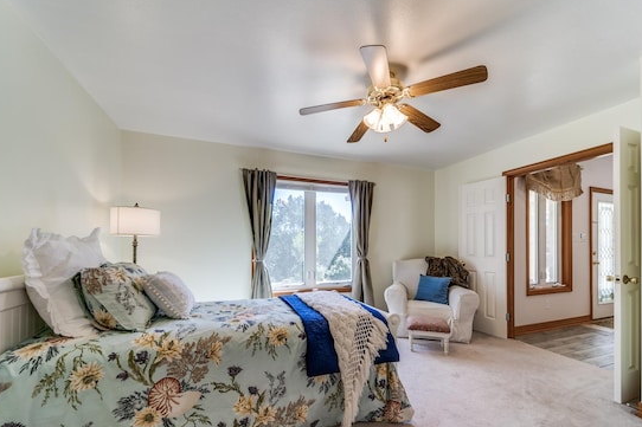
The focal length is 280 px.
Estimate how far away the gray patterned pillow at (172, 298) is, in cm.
171.0
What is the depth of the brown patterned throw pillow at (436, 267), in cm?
390.6
